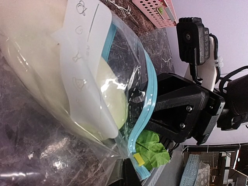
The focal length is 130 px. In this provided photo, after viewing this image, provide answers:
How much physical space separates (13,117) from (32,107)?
22mm

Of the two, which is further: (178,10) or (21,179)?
(178,10)

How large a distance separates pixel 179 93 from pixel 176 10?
0.712 m

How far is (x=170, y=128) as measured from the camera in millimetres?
135

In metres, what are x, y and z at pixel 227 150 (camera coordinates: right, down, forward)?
(0.605, 0.324, 0.528)

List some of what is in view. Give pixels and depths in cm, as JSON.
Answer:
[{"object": "zipper", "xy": [149, 97], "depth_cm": 11.3}]

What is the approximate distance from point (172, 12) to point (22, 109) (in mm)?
530

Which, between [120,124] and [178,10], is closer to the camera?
[120,124]

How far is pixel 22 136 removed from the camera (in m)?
0.090

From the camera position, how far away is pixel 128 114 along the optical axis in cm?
11.0

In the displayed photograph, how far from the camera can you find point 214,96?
124 mm

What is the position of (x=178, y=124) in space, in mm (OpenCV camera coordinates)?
(64, 34, 135)

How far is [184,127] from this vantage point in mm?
131

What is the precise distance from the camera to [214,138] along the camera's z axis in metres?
0.598

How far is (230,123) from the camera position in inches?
7.20

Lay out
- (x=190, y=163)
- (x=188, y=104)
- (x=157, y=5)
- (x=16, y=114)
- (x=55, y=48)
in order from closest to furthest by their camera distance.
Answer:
1. (x=55, y=48)
2. (x=16, y=114)
3. (x=188, y=104)
4. (x=157, y=5)
5. (x=190, y=163)

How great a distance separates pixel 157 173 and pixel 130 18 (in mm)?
417

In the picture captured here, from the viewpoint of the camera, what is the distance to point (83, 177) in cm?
13.6
